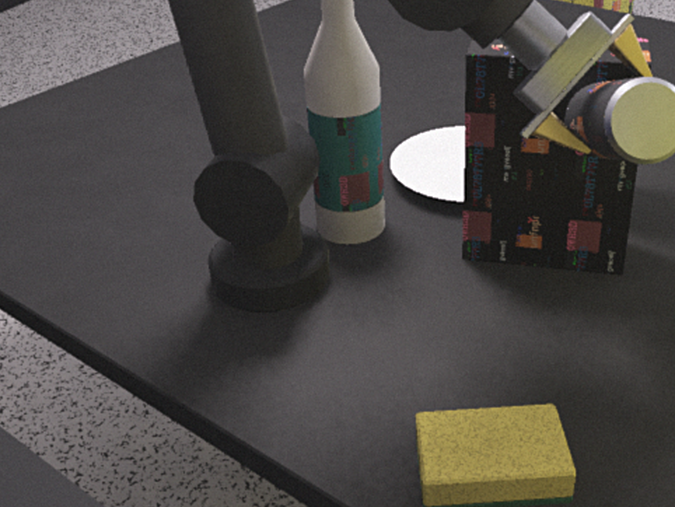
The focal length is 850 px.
From this vantage point, how far off is the bottle at (345,114)? No need to be exact. Tell me briefly.
Answer:
83cm, roughly.
From this vantage point, how far off is the spot at (493,132)? No need to be exact. Tell me briefly.
Answer:
79cm, roughly.
From this vantage point, how far off is the box at (537,177)? No need to be exact. Tell me briefly.
Answer:
80cm, roughly.
From this vantage point, how far off is the sponge at (493,458)? No need to be exact. Tell me briefly.
Answer:
62cm, roughly.
